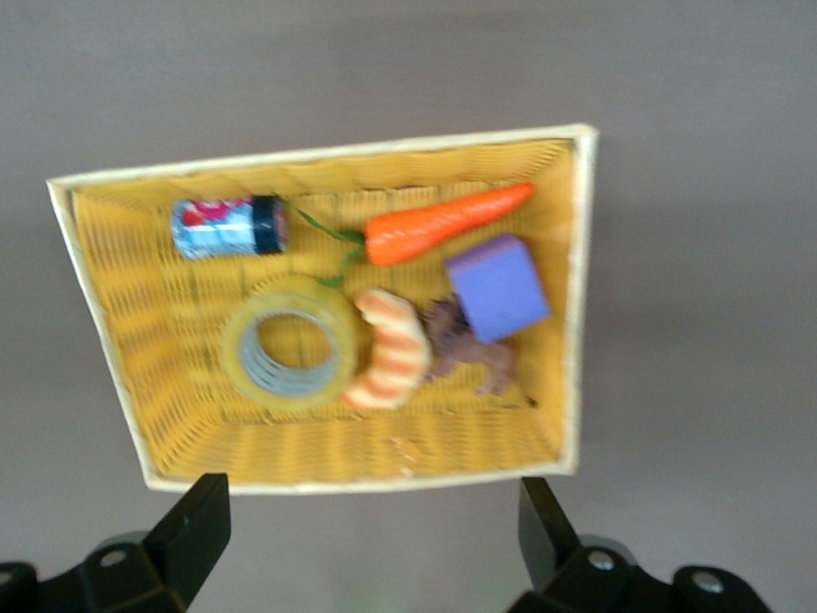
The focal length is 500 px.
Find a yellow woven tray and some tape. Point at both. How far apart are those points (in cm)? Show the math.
Yellow woven tray: at (162, 307), depth ≈ 44.5 cm
Tape: at (262, 379), depth ≈ 43.1 cm
Difference in the image plane ≈ 11.4 cm
Depth difference = 44.5 - 43.1 = 1.4 cm
Straight-line distance = sqrt(difference in the image plane^2 + depth difference^2) = sqrt(11.4^2 + 1.4^2) = 11.5 cm
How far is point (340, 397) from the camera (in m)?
0.466
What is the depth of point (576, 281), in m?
0.377
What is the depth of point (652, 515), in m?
0.536
